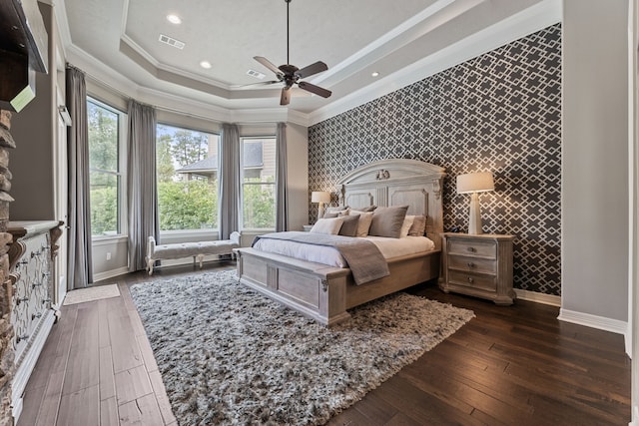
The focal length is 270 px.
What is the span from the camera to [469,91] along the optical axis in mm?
3592

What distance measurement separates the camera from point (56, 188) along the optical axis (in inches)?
103

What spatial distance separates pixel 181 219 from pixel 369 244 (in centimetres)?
418

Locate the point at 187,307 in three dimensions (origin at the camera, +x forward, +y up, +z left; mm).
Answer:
(2863, -1007, 1404)

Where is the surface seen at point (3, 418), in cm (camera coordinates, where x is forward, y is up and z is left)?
(85, -65, 100)

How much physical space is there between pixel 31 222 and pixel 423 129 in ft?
14.7

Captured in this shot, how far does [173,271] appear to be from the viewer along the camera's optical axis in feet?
15.0

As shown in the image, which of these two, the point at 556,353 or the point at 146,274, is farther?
the point at 146,274

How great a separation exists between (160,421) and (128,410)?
0.23 meters

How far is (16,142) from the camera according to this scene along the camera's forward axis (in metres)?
2.41

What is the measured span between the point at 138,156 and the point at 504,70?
557 cm

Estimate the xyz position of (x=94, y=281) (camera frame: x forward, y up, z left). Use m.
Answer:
(3.98, -1.02, 3.32)

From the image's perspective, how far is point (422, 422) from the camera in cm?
133

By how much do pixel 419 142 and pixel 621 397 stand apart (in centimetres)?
343

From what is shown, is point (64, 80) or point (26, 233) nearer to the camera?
point (26, 233)

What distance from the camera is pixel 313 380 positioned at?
1.64 metres

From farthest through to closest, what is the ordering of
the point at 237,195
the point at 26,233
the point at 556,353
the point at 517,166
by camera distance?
the point at 237,195 > the point at 517,166 > the point at 556,353 > the point at 26,233

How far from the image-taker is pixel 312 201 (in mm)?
5750

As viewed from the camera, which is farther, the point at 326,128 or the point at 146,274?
the point at 326,128

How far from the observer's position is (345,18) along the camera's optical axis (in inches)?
129

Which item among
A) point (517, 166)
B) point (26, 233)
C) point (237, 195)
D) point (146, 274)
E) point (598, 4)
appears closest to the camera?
point (26, 233)

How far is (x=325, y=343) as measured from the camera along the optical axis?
2.09 meters

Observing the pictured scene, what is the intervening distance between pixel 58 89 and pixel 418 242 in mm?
4618
